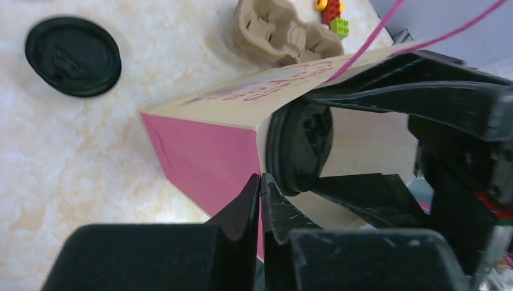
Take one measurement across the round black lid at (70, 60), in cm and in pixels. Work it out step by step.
Physical size ≈ 9.3 cm
Edges: (57, 89), (90, 22)
Size in pixels = √((90 - 57)² + (89 - 22)²) = 75 px
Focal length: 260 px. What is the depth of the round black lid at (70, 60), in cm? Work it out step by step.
Distance from the camera = focal length × physical size / size in pixels = 260 × 9.3 / 75 = 32.2 cm
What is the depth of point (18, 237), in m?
0.31
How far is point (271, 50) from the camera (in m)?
0.41
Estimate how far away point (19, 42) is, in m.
0.33
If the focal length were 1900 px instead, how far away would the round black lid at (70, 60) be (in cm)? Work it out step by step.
Distance from the camera = focal length × physical size / size in pixels = 1900 × 9.3 / 75 = 235.6 cm
